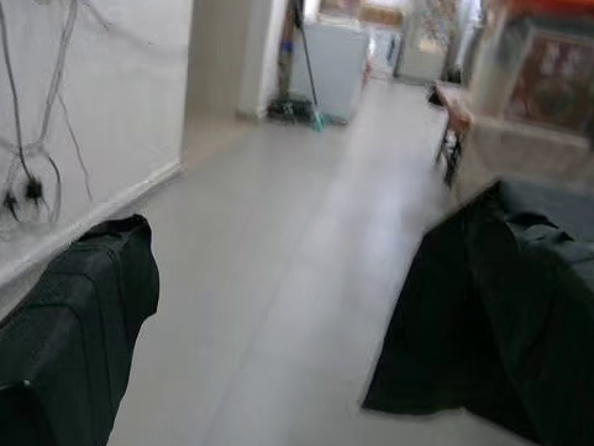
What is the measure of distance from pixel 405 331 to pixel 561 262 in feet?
2.500

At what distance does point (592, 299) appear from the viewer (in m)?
0.071

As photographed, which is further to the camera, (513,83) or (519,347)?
(513,83)

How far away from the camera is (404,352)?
0.825 metres

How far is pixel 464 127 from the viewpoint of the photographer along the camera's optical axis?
1.058 meters

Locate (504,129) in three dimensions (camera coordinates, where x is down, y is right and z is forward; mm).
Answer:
(-189, 415, 1034)

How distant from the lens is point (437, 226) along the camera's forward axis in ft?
2.464

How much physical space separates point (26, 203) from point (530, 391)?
1.411 metres

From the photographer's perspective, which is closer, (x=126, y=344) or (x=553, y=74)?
(x=126, y=344)

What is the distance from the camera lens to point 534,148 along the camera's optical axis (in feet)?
3.393

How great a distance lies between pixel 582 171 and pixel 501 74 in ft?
0.814

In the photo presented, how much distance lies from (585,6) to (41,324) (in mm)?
1153

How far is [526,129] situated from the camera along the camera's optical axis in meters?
1.039

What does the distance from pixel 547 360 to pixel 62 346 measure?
7.6 cm

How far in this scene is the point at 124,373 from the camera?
3.14 inches

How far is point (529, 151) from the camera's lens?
3.404 feet

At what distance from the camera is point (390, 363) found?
0.842 m

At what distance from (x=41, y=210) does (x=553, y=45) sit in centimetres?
128.8

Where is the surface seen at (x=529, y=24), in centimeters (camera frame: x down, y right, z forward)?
(-39.1, 45.4, 100.1)

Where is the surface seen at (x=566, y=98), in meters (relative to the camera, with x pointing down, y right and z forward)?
(-0.247, 0.530, 1.019)

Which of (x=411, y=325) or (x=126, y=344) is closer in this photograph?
(x=126, y=344)
